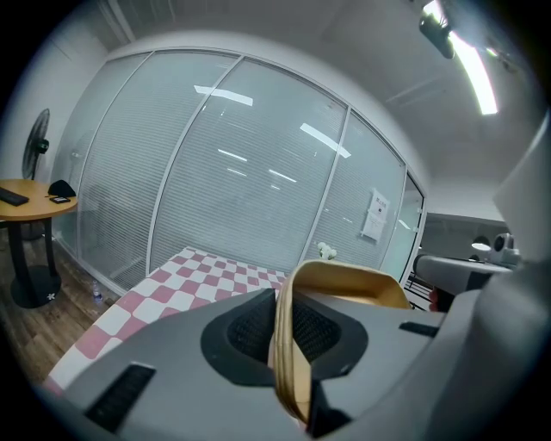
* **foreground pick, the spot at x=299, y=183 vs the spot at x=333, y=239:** The spot at x=299, y=183
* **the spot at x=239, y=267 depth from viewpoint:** 76.7 centimeters
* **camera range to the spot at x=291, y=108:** 80.9 centimeters
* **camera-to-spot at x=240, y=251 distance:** 85.7 centimeters
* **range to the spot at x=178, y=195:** 71.2 centimeters
